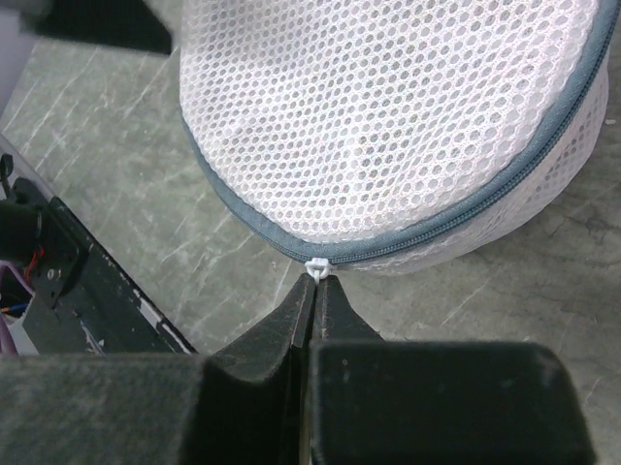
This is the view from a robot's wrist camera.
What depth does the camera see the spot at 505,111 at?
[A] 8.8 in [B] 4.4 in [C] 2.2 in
B
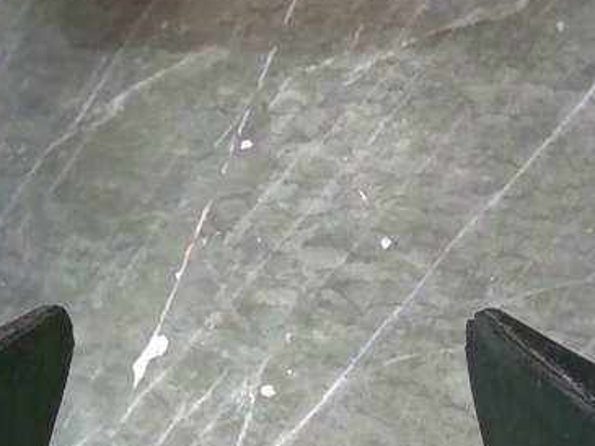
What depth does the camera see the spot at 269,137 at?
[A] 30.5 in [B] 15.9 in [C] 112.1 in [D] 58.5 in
B
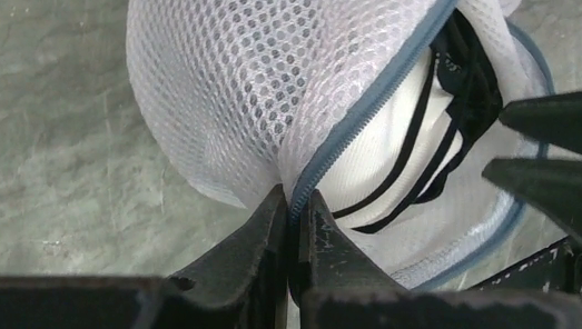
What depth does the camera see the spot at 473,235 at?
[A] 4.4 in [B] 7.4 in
B
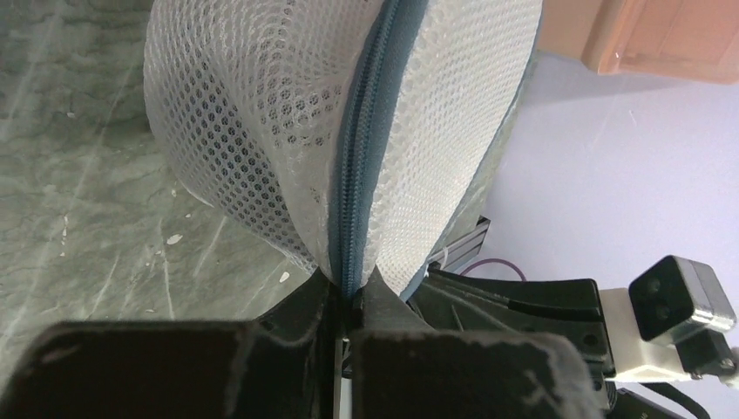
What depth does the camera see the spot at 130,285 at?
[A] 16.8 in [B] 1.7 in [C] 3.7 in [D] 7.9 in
D
